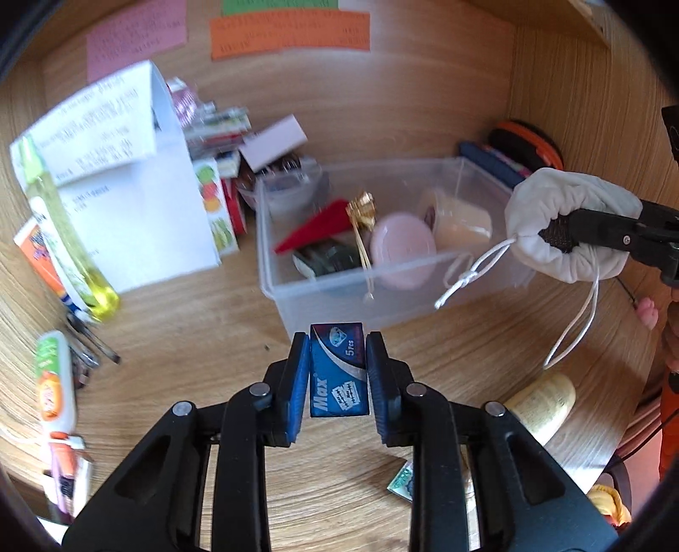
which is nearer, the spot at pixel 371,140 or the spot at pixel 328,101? the spot at pixel 328,101
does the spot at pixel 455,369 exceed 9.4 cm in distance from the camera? yes
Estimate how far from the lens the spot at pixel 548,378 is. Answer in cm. approximately 14.0 cm
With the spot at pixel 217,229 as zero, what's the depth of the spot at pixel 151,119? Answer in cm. approximately -13.2 cm
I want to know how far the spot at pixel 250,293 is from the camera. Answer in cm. approximately 23.1 cm
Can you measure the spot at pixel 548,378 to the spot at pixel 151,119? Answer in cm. approximately 33.2 cm
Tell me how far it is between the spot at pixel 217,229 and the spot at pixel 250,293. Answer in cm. approximately 7.8 cm
